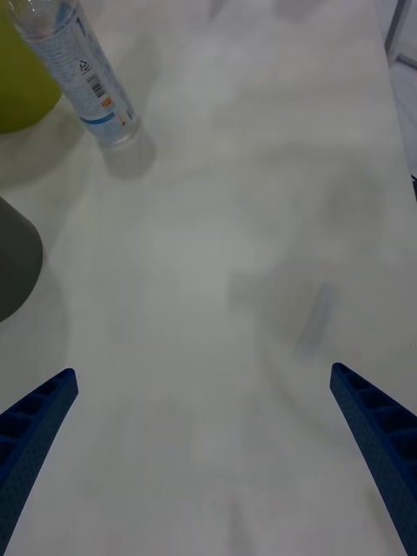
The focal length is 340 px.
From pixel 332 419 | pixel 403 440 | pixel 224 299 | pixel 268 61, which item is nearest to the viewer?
pixel 403 440

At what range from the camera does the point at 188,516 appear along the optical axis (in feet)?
0.95

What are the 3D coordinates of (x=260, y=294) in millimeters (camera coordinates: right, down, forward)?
(52, 14, 336)

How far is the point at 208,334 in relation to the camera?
1.098 feet

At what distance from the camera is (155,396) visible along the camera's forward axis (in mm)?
327

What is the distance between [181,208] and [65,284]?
158mm

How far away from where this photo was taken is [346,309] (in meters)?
0.32

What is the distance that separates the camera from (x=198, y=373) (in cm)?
32.5

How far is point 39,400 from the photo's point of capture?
0.435ft

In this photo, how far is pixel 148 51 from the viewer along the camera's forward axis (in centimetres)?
47.4

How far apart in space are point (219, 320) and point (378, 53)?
0.37 meters

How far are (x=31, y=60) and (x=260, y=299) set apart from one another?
40.7 centimetres

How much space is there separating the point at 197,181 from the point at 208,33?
0.23 meters

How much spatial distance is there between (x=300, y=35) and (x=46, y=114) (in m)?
0.36

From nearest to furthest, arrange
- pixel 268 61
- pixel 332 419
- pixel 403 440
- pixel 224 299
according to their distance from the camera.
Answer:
pixel 403 440, pixel 332 419, pixel 224 299, pixel 268 61

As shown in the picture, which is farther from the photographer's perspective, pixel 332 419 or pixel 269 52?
pixel 269 52

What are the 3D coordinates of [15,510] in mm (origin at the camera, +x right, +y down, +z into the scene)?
(-58, 70, 102)

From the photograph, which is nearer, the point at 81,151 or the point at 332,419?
the point at 332,419

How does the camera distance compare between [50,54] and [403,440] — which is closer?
[403,440]

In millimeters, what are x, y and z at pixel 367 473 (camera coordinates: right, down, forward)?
(129, 157, 274)

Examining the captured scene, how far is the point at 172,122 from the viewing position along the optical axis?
1.390 ft

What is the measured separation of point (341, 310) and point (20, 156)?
1.501ft

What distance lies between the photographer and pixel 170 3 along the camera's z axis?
49.5 centimetres
